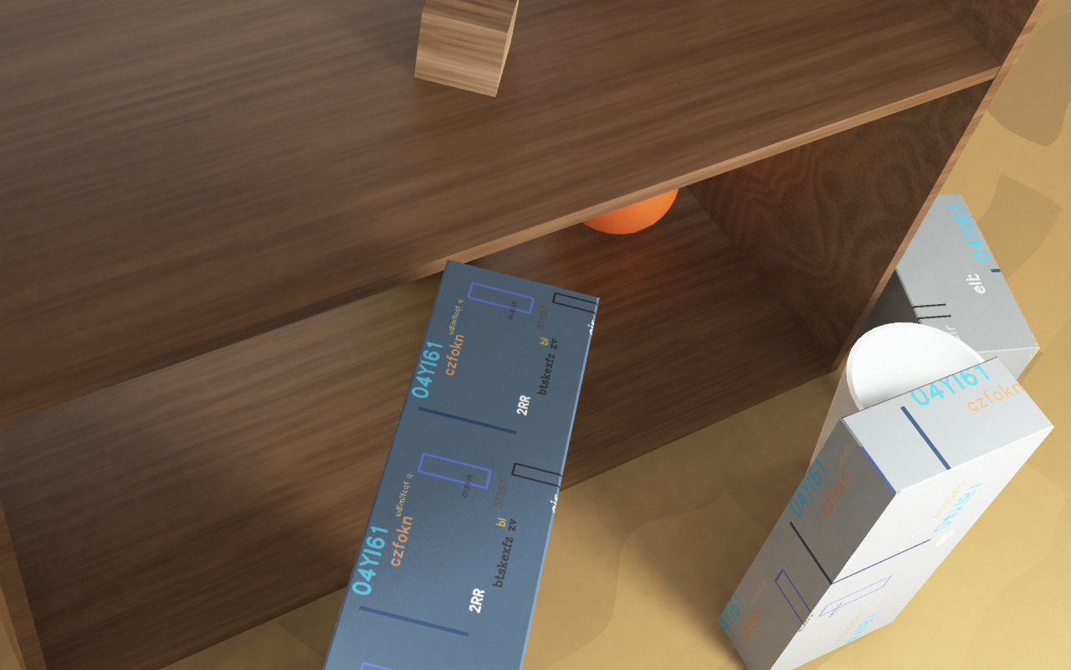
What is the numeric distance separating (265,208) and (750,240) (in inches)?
16.40

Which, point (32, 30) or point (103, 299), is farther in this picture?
point (32, 30)

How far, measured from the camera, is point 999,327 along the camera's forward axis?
31.15 inches

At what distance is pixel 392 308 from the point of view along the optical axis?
812mm

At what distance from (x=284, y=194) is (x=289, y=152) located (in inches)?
0.87

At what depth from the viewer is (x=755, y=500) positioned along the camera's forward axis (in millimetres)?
782

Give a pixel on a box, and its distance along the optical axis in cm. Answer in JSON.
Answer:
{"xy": [881, 513], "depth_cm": 57.5}

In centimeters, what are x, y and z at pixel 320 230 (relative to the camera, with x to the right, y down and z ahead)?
(-8.1, -3.9, 52.3)

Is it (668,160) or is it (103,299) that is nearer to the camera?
(103,299)

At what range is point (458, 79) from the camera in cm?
57.8

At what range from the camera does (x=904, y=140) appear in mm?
722

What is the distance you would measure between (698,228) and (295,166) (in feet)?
1.32

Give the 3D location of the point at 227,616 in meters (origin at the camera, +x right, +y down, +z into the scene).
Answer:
(-0.151, 0.138, 0.681)

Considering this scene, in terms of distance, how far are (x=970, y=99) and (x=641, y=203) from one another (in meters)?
0.22

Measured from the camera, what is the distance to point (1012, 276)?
0.92 metres

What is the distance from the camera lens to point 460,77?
1.893ft

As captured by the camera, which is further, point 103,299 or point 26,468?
point 26,468

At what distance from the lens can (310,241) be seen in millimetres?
519
